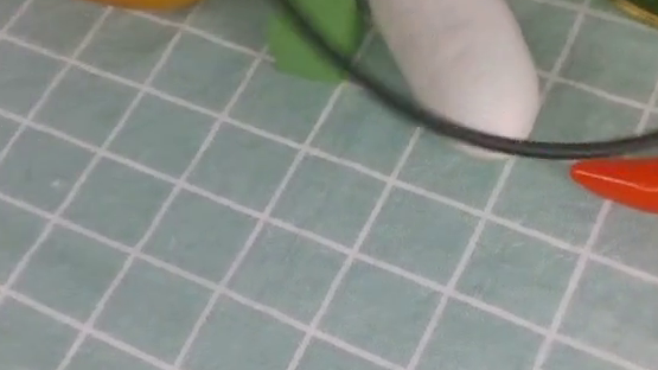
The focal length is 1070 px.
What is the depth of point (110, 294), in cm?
49.6
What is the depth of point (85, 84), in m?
0.563
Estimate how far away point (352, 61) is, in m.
0.538
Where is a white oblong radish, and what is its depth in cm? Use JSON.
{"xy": [446, 23], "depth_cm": 48.2}
